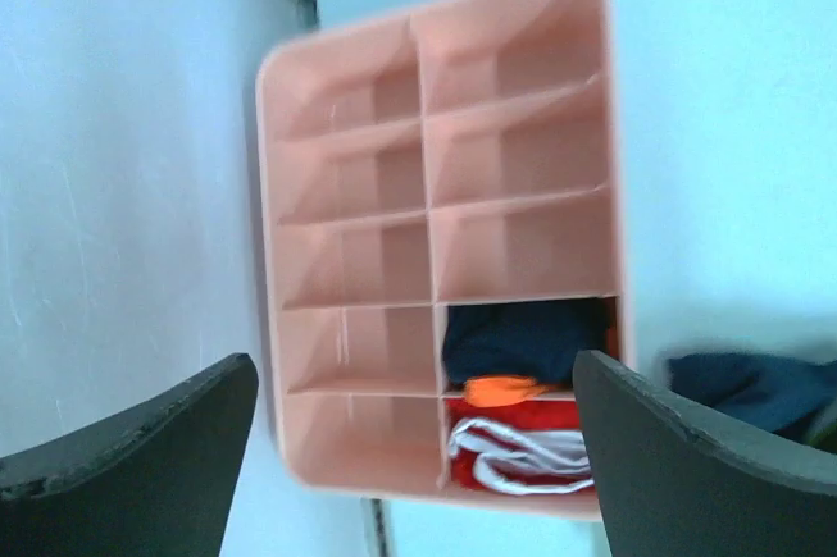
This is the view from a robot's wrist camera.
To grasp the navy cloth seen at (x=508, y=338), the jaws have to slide right.
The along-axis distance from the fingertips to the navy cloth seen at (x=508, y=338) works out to 13 cm.
